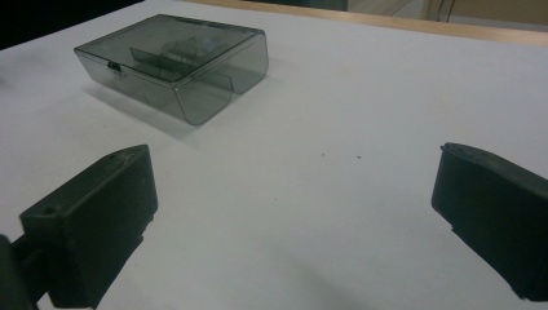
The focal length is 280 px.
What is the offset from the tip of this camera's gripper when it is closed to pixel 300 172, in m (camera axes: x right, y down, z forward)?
(0.011, 0.006, 0.094)

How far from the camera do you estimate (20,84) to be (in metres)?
0.376

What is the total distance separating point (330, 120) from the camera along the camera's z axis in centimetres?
24.9

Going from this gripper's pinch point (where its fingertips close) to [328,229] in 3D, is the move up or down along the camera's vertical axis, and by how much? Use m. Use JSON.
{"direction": "down", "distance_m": 0.039}

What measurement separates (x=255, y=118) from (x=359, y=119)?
3.72 inches

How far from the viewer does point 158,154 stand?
240mm

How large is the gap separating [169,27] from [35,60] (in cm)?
25.5

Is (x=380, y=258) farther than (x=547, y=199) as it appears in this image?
Yes

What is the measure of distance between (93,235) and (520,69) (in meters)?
0.364

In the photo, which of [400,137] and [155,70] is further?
[155,70]

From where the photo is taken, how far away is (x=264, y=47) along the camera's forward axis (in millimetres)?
295

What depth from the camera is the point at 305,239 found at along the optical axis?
0.166 meters

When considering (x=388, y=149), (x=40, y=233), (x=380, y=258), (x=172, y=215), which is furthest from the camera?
(x=388, y=149)

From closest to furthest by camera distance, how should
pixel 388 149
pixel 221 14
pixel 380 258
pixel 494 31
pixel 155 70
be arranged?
pixel 380 258 < pixel 388 149 < pixel 155 70 < pixel 494 31 < pixel 221 14

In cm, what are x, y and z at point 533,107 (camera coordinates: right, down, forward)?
(21.3, -3.8, 22.9)

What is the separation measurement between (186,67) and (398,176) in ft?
0.636

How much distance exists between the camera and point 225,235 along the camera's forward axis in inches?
6.87

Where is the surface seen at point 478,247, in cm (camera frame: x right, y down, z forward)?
(5.3, 2.4, 7.3)

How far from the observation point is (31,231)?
5.5cm

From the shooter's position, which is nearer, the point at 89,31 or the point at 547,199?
the point at 547,199

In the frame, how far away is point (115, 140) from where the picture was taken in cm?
26.1

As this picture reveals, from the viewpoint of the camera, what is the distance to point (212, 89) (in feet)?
0.845

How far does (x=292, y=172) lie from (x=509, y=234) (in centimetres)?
14.9

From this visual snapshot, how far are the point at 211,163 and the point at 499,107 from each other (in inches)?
9.61

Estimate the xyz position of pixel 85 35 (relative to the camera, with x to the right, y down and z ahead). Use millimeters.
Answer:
(-337, -215, 501)

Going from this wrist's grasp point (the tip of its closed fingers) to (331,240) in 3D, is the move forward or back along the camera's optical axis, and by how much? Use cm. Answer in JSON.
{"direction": "forward", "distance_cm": 5.2}

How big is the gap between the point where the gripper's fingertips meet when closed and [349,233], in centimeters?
7.6
